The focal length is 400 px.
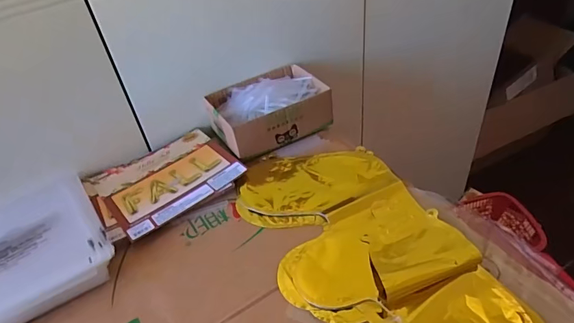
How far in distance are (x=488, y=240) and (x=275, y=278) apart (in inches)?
10.29

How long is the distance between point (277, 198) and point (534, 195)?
211.5 centimetres

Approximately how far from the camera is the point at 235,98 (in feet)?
2.259

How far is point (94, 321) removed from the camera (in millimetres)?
460

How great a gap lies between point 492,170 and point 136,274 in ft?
7.204

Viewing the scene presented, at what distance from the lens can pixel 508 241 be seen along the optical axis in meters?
0.485

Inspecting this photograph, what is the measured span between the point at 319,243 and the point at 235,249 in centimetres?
10.8

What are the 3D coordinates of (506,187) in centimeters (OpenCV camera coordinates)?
(121.2, 14.2, 222.4)

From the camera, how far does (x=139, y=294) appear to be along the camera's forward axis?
483mm

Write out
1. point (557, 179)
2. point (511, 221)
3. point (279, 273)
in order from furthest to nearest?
point (557, 179), point (511, 221), point (279, 273)

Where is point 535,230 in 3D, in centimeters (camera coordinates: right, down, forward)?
(48.9, 13.7, 79.1)

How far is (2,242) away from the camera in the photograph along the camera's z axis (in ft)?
1.785

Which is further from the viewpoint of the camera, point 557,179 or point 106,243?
point 557,179

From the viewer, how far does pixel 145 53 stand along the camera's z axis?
2.119 ft

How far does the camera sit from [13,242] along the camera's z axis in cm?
54.1

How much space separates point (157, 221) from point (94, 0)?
1.036ft

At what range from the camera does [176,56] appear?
691 millimetres

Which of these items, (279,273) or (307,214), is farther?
(307,214)

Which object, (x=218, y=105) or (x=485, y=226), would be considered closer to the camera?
(x=485, y=226)

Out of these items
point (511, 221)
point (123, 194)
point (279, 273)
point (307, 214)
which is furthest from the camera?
point (511, 221)

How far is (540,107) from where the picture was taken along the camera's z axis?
1.597 meters

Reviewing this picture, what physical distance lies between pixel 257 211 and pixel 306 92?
0.231 m

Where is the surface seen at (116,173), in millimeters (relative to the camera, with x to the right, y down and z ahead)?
(-277, 19, 653)
